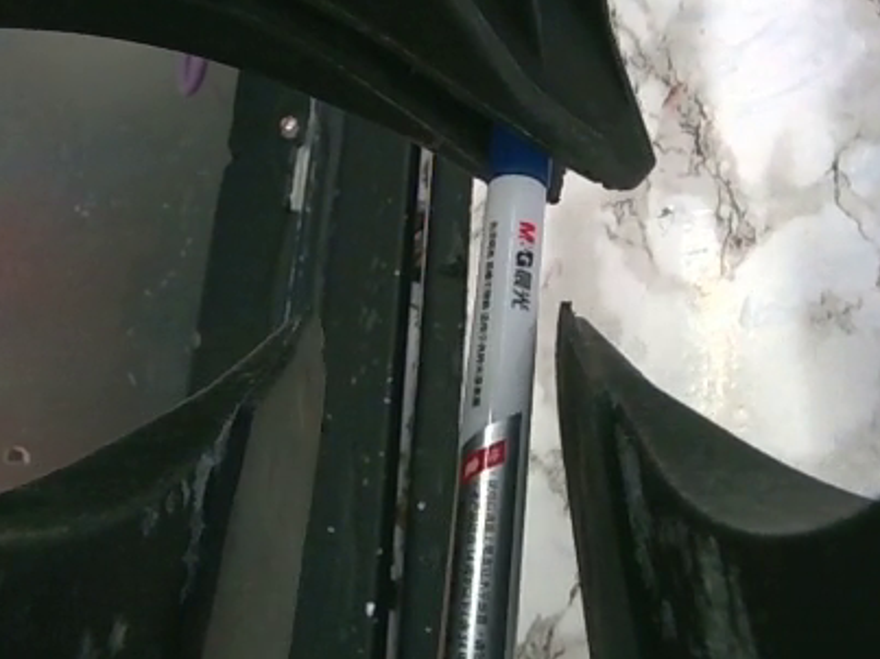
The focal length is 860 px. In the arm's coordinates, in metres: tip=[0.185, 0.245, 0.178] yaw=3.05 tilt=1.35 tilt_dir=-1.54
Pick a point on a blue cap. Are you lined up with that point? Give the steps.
Blue cap: pixel (514, 156)
Going straight down, the gripper lands at: (710, 472)
Gap right in the image ≈ 0.021 m (measured in the arm's xy plane; from this camera angle, the point appears left of the landing spot)
Gap up in the image ≈ 0.025 m
Image right, in the arm's axes = (cos(yaw), sin(yaw)) = (cos(3.05), sin(3.05)) = (-0.996, 0.091)
Image up, in the arm's axes = (-sin(yaw), cos(yaw)) = (-0.091, -0.996)
Move = gap right × image right + gap up × image up = 0.021 × (-0.996, 0.091) + 0.025 × (-0.091, -0.996) = (-0.023, -0.023) m
Goal = tip + move = (0.185, 0.245) + (-0.023, -0.023) = (0.162, 0.222) m
Distance to move = √((-0.023)² + (-0.023)²) = 0.033 m
Lined up (within 0.02 m)? 0.033 ≥ 0.02, so no
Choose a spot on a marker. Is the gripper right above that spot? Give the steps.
Marker: pixel (494, 439)
Going straight down, the gripper lands at: (710, 472)
Gap right in the image ≈ 0.018 m (measured in the arm's xy plane; from this camera angle, the point appears left of the landing spot)
Gap up in the image ≈ -0.021 m (measured in the arm's xy plane; from this camera angle, the point appears above the landing spot)
Image right, in the arm's axes = (cos(yaw), sin(yaw)) = (cos(3.05), sin(3.05)) = (-0.996, 0.091)
Image up, in the arm's axes = (-sin(yaw), cos(yaw)) = (-0.091, -0.996)
Move = gap right × image right + gap up × image up = 0.018 × (-0.996, 0.091) + (-0.021) × (-0.091, -0.996) = (-0.016, 0.023) m
Goal = tip + move = (0.185, 0.245) + (-0.016, 0.023) = (0.169, 0.268) m
Distance to move = √((-0.016)² + 0.023²) = 0.028 m
Lined up (within 0.02 m)? 0.028 ≥ 0.02, so no
